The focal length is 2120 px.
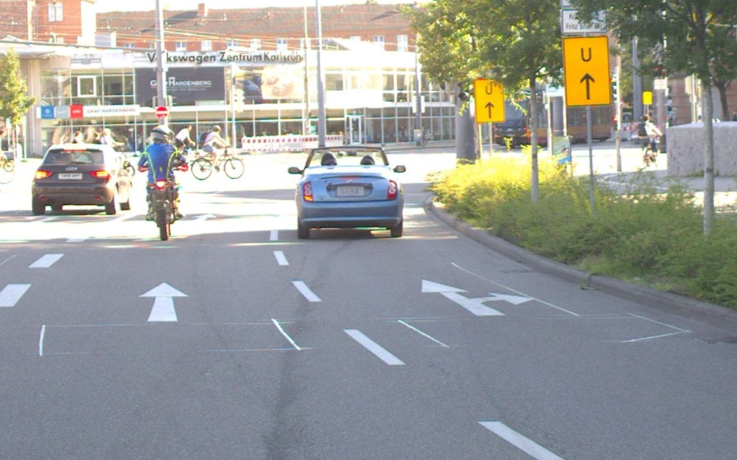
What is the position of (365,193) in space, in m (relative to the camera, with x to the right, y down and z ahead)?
(-0.04, -0.55, 31.97)

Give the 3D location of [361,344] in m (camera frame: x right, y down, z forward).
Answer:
(-0.05, 0.87, 16.32)

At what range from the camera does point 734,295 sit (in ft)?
60.9

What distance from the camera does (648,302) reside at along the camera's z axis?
65.8ft

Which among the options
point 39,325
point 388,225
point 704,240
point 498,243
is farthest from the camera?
point 388,225

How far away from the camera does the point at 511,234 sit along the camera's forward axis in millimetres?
30682

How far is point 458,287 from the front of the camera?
2250 centimetres

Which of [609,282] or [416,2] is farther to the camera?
[416,2]

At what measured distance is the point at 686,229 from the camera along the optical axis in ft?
72.5

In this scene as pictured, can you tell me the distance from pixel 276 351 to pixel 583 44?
39.8ft

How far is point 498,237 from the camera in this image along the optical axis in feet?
103

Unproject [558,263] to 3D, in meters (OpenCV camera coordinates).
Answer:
(2.27, 0.40, 25.32)

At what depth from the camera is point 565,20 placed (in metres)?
32.5

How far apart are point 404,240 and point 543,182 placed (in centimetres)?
488

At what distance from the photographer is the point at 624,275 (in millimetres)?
22094

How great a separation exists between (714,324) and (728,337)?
1.25 m

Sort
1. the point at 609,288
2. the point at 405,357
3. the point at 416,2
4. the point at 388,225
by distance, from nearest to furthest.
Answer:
the point at 405,357 < the point at 609,288 < the point at 388,225 < the point at 416,2

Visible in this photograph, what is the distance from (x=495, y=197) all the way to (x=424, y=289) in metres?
12.9

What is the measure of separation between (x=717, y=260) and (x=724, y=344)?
316 cm

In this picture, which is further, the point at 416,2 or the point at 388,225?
the point at 416,2

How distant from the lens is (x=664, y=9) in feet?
68.0

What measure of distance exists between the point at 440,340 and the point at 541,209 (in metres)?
12.3

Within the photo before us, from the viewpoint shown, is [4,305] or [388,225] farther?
[388,225]
